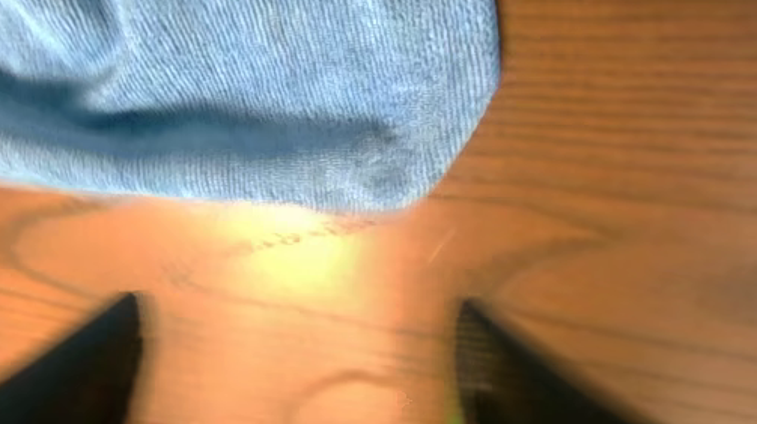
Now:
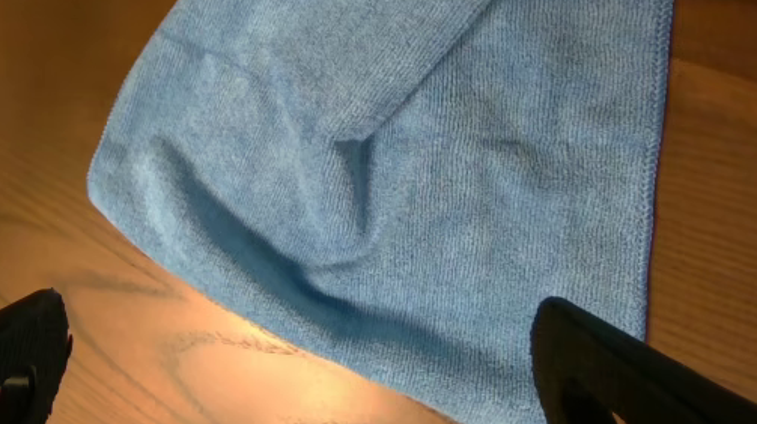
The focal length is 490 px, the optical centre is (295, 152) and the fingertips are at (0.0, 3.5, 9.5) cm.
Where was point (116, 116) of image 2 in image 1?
out of view
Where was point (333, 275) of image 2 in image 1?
[97, 93]
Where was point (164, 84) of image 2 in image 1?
out of view
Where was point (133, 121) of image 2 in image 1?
out of view
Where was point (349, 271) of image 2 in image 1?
[108, 81]
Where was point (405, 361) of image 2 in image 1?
[216, 160]
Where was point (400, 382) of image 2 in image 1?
[218, 188]
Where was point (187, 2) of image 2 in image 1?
out of view
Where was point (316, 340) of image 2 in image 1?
[97, 174]
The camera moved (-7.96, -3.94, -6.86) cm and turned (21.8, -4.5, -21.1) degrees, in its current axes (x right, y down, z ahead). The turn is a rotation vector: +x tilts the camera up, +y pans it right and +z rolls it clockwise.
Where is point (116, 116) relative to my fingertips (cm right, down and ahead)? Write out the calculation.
In image 1: out of view, so can't triangulate
Depth by eye ≈ 29.2 cm
Right of the camera = (x - centre x) × depth / focal length = (116 - 295) × 29.2 / 490 = -10.7 cm
Down from the camera = (y - centre y) × depth / focal length = (116 - 152) × 29.2 / 490 = -2.1 cm
Offset = (right, down, depth) - fingertips = (-10.7, -2.1, 29.2) - (0.0, 3.5, 9.5) = (-10.7, -5.6, 19.7) cm
Would closing now pinch that exact spot? no
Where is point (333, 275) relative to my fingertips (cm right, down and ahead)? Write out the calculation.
In image 1: (97, 93)
Lens distortion: small
Corrected for the turn = (97, 93) rotated by (-21.8, 4.5, 21.1) degrees = (139, 217)
Disparity in x = 139 - 333 = -194 px
Pixels from centre = 139 - 295 = -156 px
Depth = (focal length × move right - pixels from centre × move ahead) / disparity = (490 × (-7.96) - (-156) × (-6.86)) / (-194) = (-3900.4 - 1070.16) / (-194) = -4970.56 / (-194) = 25.6 cm
Right of the camera = (x - centre x) × depth / focal length = (333 - 295) × 25.6 / 490 = 2.0 cm
Down from the camera = (y - centre y) × depth / focal length = (275 - 152) × 25.6 / 490 = 6.4 cm
Offset = (right, down, depth) - fingertips = (2.0, 6.4, 25.6) - (0.0, 3.5, 9.5) = (2.0, 2.9, 16.1) cm
Would closing now pinch that exact spot? no
